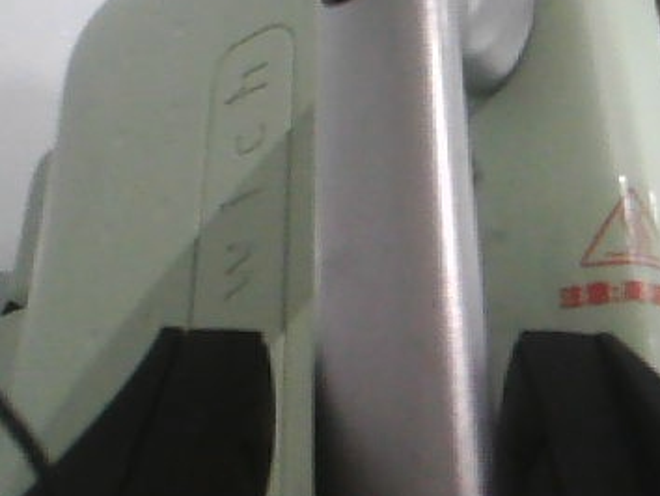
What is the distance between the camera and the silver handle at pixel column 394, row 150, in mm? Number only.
106
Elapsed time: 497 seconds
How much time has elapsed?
The elapsed time is 497 seconds.
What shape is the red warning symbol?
The red warning symbol is a triangle.
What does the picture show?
A close-up of a silver metal bar between two dark gripper fingers, in front of a pale green appliance-like object with raised lettering and a red warning mark.
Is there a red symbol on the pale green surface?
Yes, there is a red symbol on the right side of the pale green surface.
